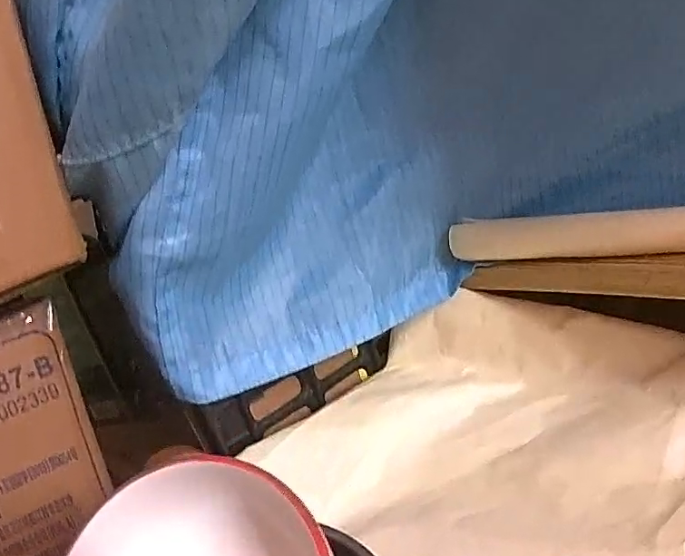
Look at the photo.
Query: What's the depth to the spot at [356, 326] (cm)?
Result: Its depth is about 34.6 centimeters.
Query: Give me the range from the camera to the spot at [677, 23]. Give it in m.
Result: About 0.270 meters.
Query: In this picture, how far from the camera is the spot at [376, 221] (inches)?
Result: That's 13.5 inches.
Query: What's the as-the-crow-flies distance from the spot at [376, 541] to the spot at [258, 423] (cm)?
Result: 11.1 centimeters or so.
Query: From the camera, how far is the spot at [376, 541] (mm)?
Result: Roughly 260 millimeters from the viewpoint.
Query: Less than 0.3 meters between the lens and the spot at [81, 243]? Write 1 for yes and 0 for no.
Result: 1
